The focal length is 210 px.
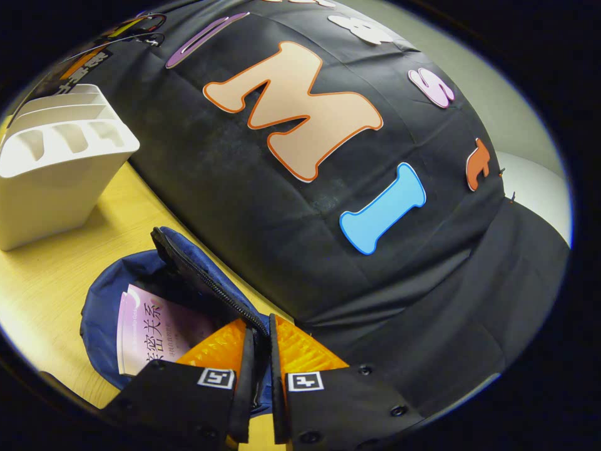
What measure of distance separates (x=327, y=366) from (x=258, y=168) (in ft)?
1.47

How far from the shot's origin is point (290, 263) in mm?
532

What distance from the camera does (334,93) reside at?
37.3 cm

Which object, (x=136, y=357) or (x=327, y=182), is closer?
(x=136, y=357)

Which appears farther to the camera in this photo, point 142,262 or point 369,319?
point 369,319

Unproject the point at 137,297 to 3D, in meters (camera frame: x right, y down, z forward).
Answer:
(-0.214, 0.110, 0.185)

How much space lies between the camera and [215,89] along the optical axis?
331 mm

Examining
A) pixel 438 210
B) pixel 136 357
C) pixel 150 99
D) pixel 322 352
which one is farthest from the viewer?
pixel 438 210

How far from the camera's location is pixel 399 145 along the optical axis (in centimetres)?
45.0

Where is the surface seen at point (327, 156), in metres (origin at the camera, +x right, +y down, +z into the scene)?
(0.066, -0.183, 0.441)

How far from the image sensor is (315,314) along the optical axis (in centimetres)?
60.4

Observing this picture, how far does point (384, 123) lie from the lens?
41.8cm

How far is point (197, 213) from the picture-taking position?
1.576 ft

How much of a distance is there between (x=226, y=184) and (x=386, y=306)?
0.69 m

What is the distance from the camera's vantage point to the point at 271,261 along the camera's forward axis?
0.53 m

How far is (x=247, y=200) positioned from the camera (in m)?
0.47

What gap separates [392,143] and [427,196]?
0.728 ft

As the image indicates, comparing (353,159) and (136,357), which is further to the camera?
(353,159)

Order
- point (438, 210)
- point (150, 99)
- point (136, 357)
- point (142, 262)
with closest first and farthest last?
point (136, 357)
point (142, 262)
point (150, 99)
point (438, 210)

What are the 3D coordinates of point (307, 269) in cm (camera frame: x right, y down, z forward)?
(2.0, 13.6, 54.0)

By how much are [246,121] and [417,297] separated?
2.840ft

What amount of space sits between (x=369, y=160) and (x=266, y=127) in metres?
0.26

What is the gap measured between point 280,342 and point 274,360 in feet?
0.07
